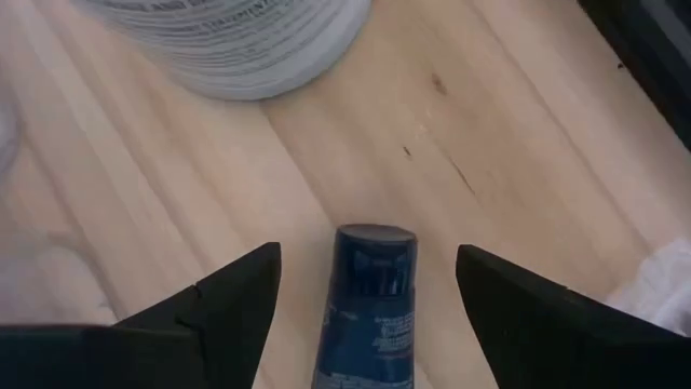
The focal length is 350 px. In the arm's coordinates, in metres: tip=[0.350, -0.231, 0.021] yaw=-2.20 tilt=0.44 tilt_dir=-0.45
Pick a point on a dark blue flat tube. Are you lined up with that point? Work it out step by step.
Dark blue flat tube: at (367, 313)
Where the gripper would land: (376, 256)
Gap right in the image ~ -0.003 m
Gap up in the image ~ -0.018 m
Image right, in the arm's axes = (cos(yaw), sin(yaw)) = (cos(-2.20), sin(-2.20)) = (-0.589, -0.808)
Image up, in the arm's axes = (-sin(yaw), cos(yaw)) = (0.808, -0.589)
Move = gap right * image right + gap up * image up = -0.003 * (-0.589, -0.808) + (-0.018) * (0.808, -0.589) = (-0.013, 0.013) m
New position = tip + move = (0.350, -0.231) + (-0.013, 0.013) = (0.337, -0.218) m
Distance to move = sqrt((-0.013)**2 + 0.013**2) = 0.018 m
Lined up (within 0.02 m)? 0.018 < 0.02, so yes
